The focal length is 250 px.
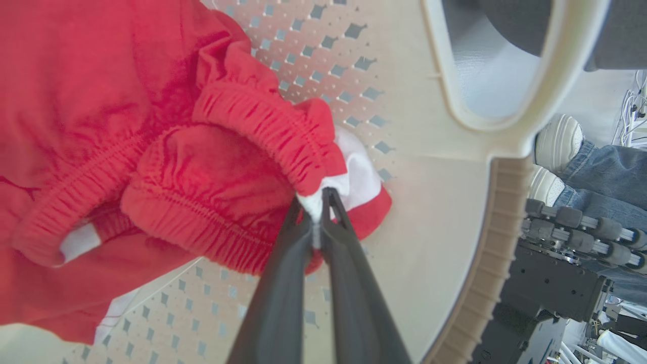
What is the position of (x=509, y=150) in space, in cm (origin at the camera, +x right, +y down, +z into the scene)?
(5.5, -0.7, 7.2)

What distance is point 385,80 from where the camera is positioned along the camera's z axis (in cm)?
9.0

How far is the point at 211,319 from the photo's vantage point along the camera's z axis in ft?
0.42

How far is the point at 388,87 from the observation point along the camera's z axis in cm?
9.0

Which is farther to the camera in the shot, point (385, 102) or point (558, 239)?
point (558, 239)

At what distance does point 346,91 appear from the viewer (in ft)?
0.34

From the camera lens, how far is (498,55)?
0.33m

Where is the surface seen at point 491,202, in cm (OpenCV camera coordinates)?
(5.5, 0.9, 7.9)

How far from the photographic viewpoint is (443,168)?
0.09m

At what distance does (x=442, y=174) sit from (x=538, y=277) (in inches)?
11.69

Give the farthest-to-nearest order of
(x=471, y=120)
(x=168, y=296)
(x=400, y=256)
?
(x=168, y=296) → (x=400, y=256) → (x=471, y=120)

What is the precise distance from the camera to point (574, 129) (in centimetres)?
45.7

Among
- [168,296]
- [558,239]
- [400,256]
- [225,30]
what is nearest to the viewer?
[400,256]

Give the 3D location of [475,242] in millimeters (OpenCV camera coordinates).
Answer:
(52, 24, 83)

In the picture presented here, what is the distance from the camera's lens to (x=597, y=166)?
445 mm

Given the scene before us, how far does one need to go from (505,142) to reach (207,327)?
0.15m

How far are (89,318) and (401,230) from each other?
0.596 ft

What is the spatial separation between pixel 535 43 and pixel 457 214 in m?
0.23

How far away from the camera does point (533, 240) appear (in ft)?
0.94

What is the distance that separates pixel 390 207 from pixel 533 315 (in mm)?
292

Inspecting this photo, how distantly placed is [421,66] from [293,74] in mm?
65

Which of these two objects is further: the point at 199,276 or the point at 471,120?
the point at 199,276
